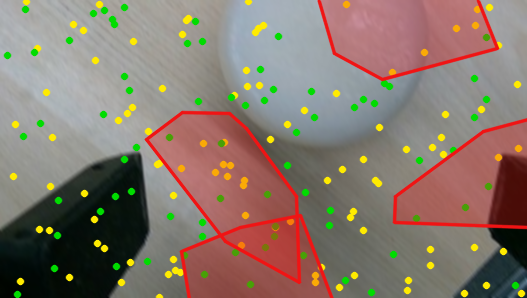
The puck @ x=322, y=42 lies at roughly 4.1 inches from the camera.
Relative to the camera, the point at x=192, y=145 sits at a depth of 5.8 inches.
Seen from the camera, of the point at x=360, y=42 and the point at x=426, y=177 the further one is the point at x=426, y=177.
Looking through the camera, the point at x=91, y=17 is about 5.5 inches away.
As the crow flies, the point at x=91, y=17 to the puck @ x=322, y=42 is 3.6 inches.
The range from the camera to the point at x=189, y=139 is 5.8 inches.
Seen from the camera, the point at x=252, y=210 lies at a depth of 6.0 inches.
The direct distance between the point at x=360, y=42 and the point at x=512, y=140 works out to 3.7 inches.
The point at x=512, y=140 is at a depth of 5.8 inches.
